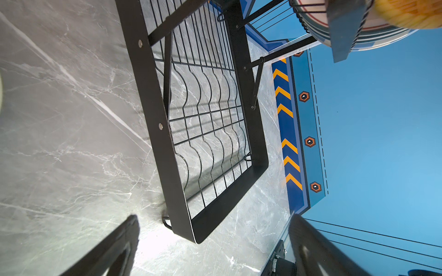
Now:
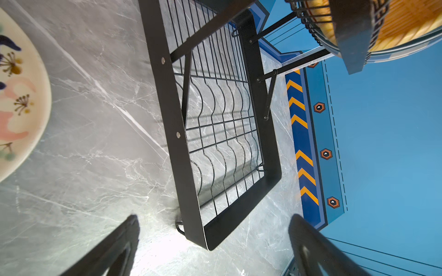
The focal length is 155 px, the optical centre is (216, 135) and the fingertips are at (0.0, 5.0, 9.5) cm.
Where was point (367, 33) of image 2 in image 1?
[359, 12]
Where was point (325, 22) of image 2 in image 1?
[315, 5]
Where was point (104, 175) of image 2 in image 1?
[78, 173]
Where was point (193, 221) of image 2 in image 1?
[180, 216]
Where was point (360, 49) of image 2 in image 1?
[350, 32]
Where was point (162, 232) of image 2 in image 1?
[148, 228]
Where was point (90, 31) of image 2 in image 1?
[49, 6]
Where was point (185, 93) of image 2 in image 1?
[166, 80]
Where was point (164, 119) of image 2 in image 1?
[144, 109]
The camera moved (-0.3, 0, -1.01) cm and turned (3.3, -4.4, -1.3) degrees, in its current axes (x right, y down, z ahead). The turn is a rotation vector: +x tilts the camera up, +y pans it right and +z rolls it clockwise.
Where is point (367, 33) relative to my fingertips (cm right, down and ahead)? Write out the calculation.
Match in image 1: (359, 12)
Lens distortion: small
Without the rotation = (359, 12) rotated by (-3.3, 4.4, 1.3) degrees = (378, 21)
Shift in y = 21 − 33 = -12 px
Pixels from centre = 21 − 135 = -114 px
Depth = (focal length × move down − pixels from centre × move ahead) ÷ shift = (155 × 0 − (-114) × (-1.01)) ÷ (-12) = (0 − 115.14) ÷ (-12) = -115.14 ÷ (-12) = 9.6 cm
Right of the camera ≈ 9.4 cm
Down from the camera ≈ -6.0 cm
Offset = (right, down, depth) − fingertips = (9.4, -6.0, 9.6) − (0.0, 5.0, 9.5) = (9.4, -11.0, 0.1) cm
Between the fingers? no
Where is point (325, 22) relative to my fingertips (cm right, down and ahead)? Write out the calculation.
Match in image 1: (315, 5)
Lens distortion: small
Without the rotation = (315, 5) rotated by (-3.3, 4.4, 1.3) degrees = (330, 16)
Shift in y = 16 − 22 = -6 px, too small to triangulate
Depth ≈ 19.0 cm
Right of the camera ≈ 13.4 cm
Down from the camera ≈ -13.0 cm
Offset = (right, down, depth) − fingertips = (13.4, -13.0, 19.0) − (0.0, 5.0, 9.5) = (13.4, -18.0, 9.5) cm
Between the fingers? no
